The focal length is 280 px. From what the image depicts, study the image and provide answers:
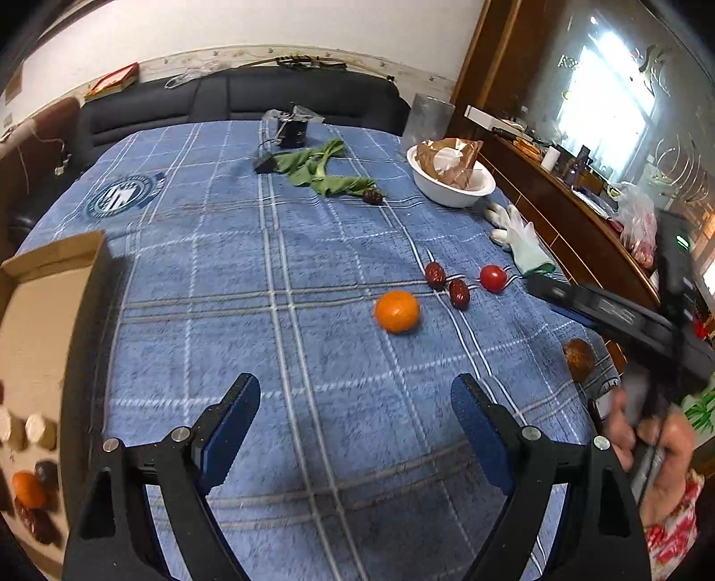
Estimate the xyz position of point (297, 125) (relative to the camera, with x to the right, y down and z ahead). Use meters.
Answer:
(-0.104, -0.310, 0.407)

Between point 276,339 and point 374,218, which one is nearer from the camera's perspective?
point 276,339

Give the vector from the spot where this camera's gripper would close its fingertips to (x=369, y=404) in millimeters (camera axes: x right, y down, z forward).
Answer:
(10, 36, 48)

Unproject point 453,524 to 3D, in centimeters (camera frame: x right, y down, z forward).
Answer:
(6.4, 14.8, 12.8)

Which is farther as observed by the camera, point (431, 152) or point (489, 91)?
point (489, 91)

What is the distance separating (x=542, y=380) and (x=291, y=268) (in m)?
0.27

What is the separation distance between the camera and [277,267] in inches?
9.48

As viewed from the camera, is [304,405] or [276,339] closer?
[304,405]

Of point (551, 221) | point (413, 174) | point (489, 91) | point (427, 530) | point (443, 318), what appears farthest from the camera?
point (489, 91)

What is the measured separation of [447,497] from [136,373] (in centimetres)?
23.3

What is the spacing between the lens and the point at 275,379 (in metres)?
0.18

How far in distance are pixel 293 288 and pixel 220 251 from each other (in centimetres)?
8.6

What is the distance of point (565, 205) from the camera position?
547mm

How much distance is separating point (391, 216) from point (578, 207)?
566 mm

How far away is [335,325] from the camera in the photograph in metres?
0.22

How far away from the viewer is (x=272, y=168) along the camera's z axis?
0.36 metres

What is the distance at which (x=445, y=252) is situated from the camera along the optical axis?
31.6 cm

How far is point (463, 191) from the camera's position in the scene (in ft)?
1.14

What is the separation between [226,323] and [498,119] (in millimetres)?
1097

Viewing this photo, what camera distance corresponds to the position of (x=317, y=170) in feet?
1.23

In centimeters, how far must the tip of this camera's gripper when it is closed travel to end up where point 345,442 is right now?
6.3

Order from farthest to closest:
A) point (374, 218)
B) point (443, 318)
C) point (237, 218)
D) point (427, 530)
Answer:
point (374, 218) → point (237, 218) → point (443, 318) → point (427, 530)

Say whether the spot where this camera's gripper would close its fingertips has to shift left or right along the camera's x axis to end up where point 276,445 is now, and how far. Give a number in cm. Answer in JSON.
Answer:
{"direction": "left", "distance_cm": 4.9}

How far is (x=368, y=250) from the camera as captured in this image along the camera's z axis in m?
0.28

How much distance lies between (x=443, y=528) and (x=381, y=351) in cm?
14.3

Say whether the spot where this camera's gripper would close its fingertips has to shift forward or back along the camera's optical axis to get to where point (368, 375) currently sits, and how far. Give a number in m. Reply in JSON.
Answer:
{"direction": "forward", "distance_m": 0.064}

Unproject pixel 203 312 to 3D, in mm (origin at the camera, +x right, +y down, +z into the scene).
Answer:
(-121, 9, 195)
